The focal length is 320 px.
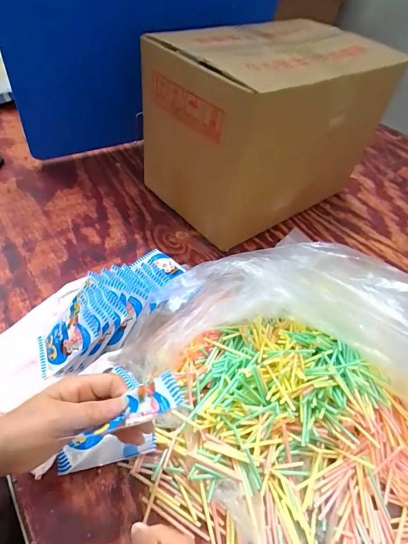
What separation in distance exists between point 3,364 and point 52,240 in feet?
0.789

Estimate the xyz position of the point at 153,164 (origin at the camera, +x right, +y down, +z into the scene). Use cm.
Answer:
(-9.7, -20.3, 62.2)

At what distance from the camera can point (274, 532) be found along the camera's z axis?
1.047ft

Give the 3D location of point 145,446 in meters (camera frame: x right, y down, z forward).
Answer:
(-0.064, 0.191, 0.345)

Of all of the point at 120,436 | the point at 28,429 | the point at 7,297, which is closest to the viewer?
the point at 28,429

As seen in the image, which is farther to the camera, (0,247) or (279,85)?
(0,247)

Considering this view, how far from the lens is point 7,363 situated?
40.4cm

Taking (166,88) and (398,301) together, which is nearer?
(398,301)

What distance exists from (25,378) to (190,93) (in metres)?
0.454

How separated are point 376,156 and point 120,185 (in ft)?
2.351

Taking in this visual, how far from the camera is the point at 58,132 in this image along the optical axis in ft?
2.459

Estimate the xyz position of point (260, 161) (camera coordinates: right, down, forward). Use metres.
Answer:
(0.091, -0.181, 0.545)

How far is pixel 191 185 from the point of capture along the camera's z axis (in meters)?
0.613

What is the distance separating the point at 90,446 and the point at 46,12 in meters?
0.521

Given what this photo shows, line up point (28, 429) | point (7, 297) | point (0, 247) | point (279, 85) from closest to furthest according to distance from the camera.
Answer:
point (28, 429) < point (279, 85) < point (7, 297) < point (0, 247)

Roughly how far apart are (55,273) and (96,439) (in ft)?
0.911

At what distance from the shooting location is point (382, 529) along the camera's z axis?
0.324 m

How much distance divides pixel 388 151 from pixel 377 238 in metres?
0.421

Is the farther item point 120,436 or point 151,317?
point 151,317

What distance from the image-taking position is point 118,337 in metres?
0.418

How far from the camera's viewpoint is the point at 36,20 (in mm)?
441

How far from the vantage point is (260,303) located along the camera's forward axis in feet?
1.264

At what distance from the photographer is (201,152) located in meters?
0.534
